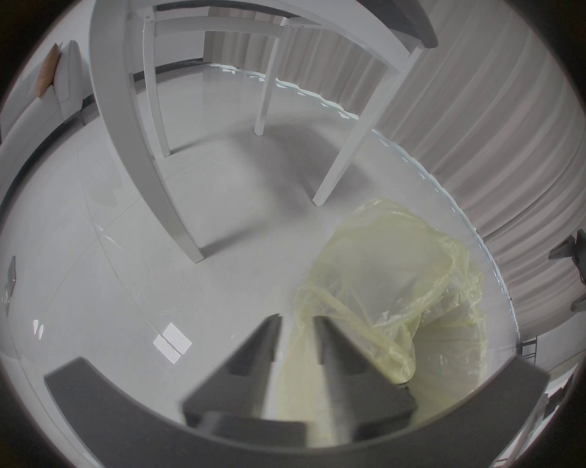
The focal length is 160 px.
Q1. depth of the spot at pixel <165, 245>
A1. About 27.1 centimeters.

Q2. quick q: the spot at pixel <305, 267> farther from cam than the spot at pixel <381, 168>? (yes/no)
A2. no

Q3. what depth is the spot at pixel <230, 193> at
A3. About 37.2 centimeters.

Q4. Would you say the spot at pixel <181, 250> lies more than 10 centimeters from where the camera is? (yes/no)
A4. yes

